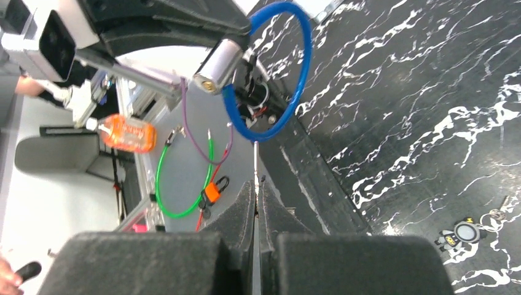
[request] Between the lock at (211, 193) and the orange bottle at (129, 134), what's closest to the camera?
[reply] the lock
